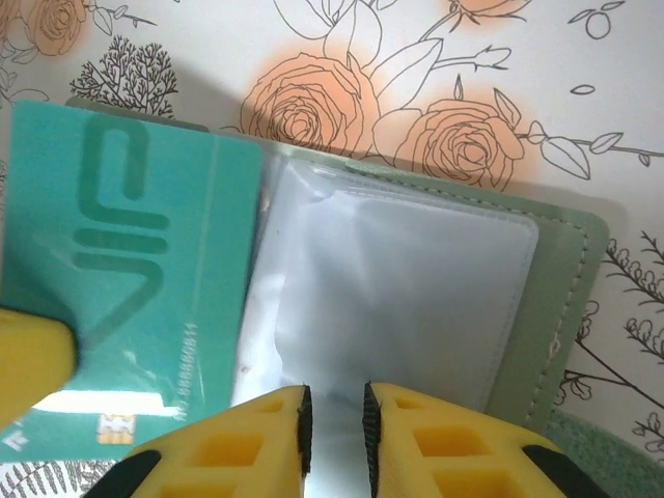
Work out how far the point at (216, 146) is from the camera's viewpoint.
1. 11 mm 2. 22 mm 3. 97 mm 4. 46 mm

3

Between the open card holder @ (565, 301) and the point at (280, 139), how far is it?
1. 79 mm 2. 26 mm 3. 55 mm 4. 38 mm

1

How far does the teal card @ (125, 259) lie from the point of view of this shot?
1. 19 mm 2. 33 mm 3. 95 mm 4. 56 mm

3

